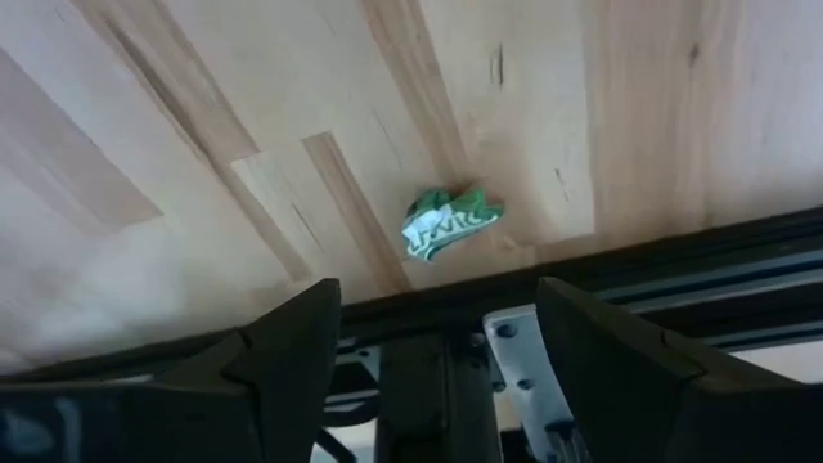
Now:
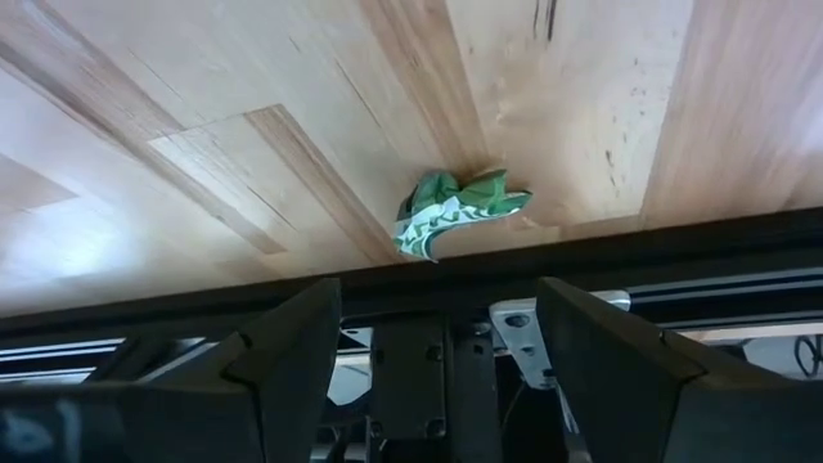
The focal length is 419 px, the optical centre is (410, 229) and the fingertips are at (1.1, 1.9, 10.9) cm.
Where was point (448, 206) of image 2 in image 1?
[443, 213]
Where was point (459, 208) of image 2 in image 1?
[452, 215]
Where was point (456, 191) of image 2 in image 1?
[448, 200]
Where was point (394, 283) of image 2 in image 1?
[400, 306]
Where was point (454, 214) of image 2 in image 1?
[449, 222]
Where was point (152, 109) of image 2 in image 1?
[239, 133]
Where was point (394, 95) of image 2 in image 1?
[404, 124]
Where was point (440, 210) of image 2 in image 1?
[437, 216]
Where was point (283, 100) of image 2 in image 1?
[331, 128]
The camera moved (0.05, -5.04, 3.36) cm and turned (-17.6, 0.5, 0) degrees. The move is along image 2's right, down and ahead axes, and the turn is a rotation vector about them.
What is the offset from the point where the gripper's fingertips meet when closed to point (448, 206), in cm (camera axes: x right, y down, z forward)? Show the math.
Match in image 1: (443, 213)
Lens distortion: small
Without the rotation = (443, 213) rotated by (17.6, -0.5, 0) degrees = (441, 78)
Parallax in y = 78 - 206 = -128 px
Pixels from centre = 78 - 229 = -151 px
Depth = (focal length * move down - pixels from centre * move ahead) / parallax = (419 * (-5.04) - (-151) * 3.36) / (-128) = (-2111.76 - (-507.36)) / (-128) = -1604.4 / (-128) = 12.5 cm
Right of the camera = (x - centre x) * depth / focal length = (448 - 410) * 12.5 / 419 = 1.1 cm
Down from the camera = (y - centre y) * depth / focal length = (206 - 229) * 12.5 / 419 = -0.7 cm
Offset = (right, down, depth) - fingertips = (1.1, -0.7, 12.5) - (1.1, 1.9, 10.9) = (0.0, -2.6, 1.6) cm
Would the fingertips close on that exact spot? no
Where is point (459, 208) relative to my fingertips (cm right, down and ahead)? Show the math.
Match in image 1: (452, 215)
Lens distortion: small
Without the rotation = (452, 215) rotated by (17.6, -0.5, 0) degrees = (451, 81)
Parallax in y = 81 - 208 = -127 px
Pixels from centre = 81 - 229 = -148 px
Depth = (focal length * move down - pixels from centre * move ahead) / parallax = (419 * (-5.04) - (-148) * 3.36) / (-127) = (-2111.76 - (-497.28)) / (-127) = -1614.48 / (-127) = 12.7 cm
Right of the camera = (x - centre x) * depth / focal length = (459 - 410) * 12.7 / 419 = 1.5 cm
Down from the camera = (y - centre y) * depth / focal length = (208 - 229) * 12.7 / 419 = -0.6 cm
Offset = (right, down, depth) - fingertips = (1.5, -0.6, 12.7) - (1.1, 1.9, 10.9) = (0.4, -2.5, 1.8) cm
Would the fingertips close on that exact spot? no
